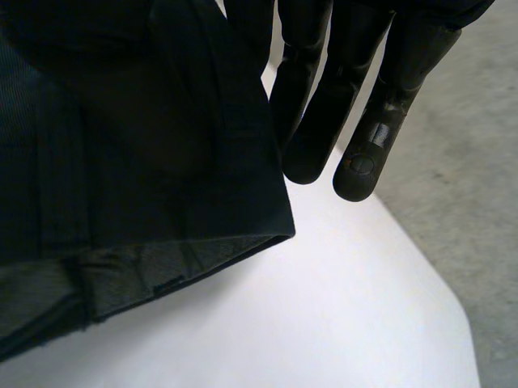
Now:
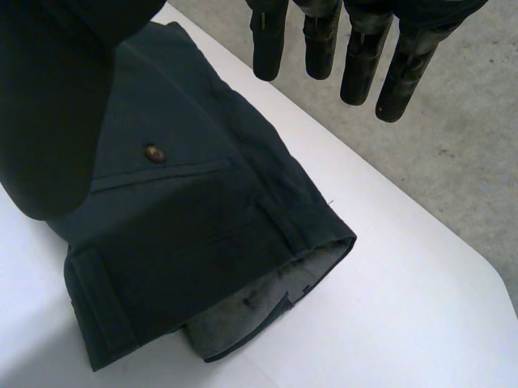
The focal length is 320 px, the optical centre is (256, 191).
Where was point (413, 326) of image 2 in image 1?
[370, 373]
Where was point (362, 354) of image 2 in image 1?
out of view
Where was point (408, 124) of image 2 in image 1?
[406, 140]
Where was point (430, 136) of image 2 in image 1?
[427, 156]
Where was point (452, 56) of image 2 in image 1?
[471, 75]
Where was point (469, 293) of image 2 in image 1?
[435, 334]
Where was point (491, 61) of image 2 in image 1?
[511, 88]
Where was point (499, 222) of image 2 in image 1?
[478, 261]
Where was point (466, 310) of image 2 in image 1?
[429, 355]
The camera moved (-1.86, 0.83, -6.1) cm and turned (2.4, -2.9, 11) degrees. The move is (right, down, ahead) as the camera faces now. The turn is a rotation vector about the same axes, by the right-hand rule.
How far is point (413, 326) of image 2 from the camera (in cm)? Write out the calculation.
In image 1: (370, 373)
Lens distortion: small
With the camera's turn undone = (370, 373) rotated by (-2.4, 2.9, -11) degrees = (427, 367)
Parallax in y = 367 - 326 = 41 px
Pixels from centre = 367 - 191 = 176 px
Depth = (focal length · move down - pixels from centre · move ahead) / parallax = (320 · 0.83 - 176 · (-6.1)) / 41 = (265.6 - (-1073.6)) / 41 = 1339.2 / 41 = 32.7 cm
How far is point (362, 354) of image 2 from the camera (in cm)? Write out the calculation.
In image 1: out of view, so can't triangulate
Depth ≈ 26.5 cm
